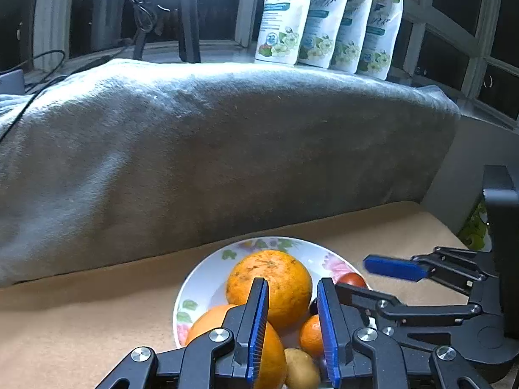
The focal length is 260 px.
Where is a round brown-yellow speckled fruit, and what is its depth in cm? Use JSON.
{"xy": [289, 282], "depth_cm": 19.5}
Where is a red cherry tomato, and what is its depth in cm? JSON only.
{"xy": [351, 276], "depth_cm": 22.4}
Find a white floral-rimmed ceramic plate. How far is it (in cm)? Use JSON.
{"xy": [202, 291], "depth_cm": 21.7}
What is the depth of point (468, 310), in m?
0.121
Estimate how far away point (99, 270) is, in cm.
21.6
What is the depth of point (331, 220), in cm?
33.1
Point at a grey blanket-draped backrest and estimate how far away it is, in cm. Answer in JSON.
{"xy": [132, 159], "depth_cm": 16.8}
